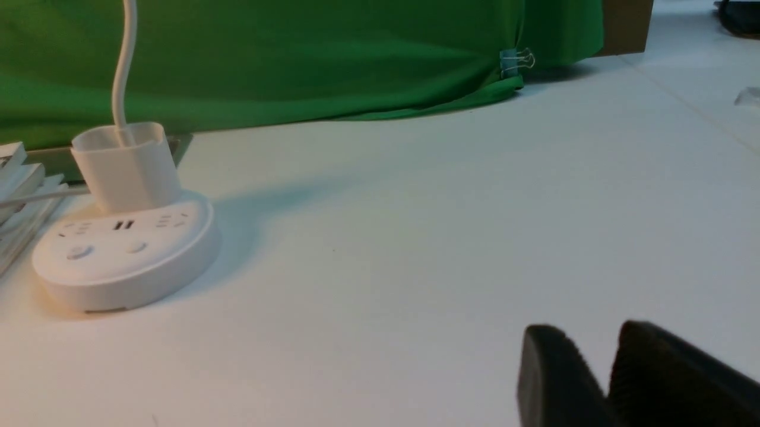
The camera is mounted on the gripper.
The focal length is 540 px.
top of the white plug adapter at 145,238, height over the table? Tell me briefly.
The top of the white plug adapter at 145,238 is 8.2 cm above the table.
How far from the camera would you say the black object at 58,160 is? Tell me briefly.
In this image, the depth of the black object at 58,160 is roughly 58.2 cm.
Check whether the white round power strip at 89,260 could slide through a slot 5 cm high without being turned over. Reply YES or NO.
YES
